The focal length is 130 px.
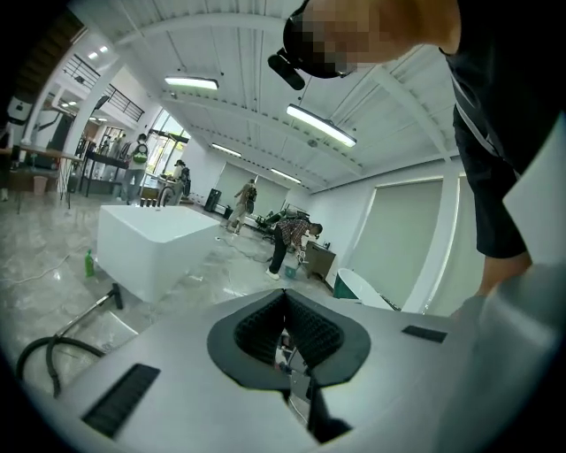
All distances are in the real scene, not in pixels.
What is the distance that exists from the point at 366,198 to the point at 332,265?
1.794 metres

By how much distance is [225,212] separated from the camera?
17.329 feet

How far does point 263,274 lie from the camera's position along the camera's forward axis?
2277 millimetres

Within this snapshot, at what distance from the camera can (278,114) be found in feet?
7.269

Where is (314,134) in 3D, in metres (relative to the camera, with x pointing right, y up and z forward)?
(0.658, 1.924, 2.439)

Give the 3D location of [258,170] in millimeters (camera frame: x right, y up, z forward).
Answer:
(-957, 2218, 5047)

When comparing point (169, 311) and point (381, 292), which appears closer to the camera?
point (169, 311)

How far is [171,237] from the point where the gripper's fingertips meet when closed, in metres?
1.151

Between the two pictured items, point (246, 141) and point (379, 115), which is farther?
point (246, 141)

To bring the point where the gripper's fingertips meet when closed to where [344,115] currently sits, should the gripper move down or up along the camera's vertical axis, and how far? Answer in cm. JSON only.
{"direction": "up", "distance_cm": 180.9}

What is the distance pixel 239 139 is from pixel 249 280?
4353 millimetres

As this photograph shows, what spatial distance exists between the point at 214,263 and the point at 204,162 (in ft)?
15.917

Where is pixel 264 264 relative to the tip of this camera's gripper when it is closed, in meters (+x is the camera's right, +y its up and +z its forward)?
(-0.389, -0.755, 2.661)

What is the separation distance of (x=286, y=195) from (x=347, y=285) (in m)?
4.361

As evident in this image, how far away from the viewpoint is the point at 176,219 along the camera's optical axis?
1261mm

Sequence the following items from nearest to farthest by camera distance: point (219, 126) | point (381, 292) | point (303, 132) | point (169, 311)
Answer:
point (169, 311), point (381, 292), point (303, 132), point (219, 126)

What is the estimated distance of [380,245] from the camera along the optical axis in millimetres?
2153

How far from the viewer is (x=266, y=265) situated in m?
2.725

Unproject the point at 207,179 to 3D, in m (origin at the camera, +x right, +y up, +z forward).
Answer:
(-3.112, 1.942, 4.950)

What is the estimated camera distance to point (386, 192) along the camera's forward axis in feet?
7.732

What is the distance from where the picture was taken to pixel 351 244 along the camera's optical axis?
279.7 cm

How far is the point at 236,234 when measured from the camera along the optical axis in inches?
160.61

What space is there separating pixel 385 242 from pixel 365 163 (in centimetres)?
180.7

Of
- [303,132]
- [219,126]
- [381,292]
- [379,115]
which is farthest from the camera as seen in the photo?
[219,126]

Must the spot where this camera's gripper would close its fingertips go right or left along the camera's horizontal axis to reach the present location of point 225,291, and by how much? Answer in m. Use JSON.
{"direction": "left", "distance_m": 0.685}

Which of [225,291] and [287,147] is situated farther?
[287,147]

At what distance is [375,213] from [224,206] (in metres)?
5.183
